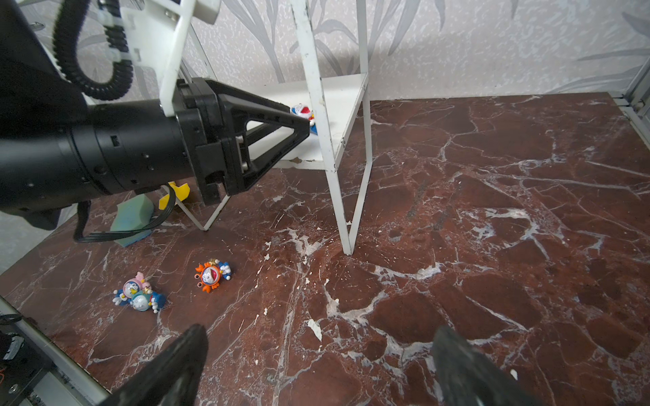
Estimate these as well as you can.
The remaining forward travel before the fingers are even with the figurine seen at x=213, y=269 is 21cm.
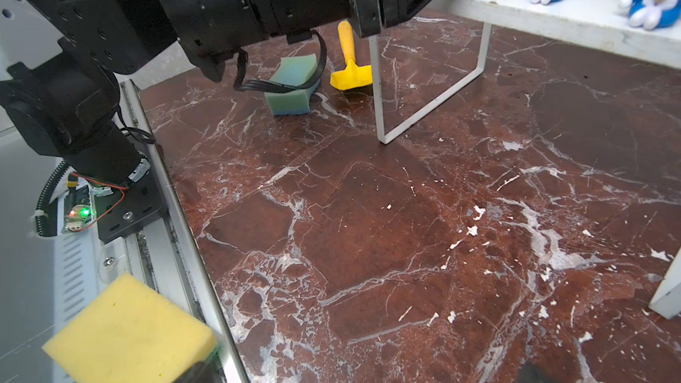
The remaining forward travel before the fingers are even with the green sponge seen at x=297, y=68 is 44cm.
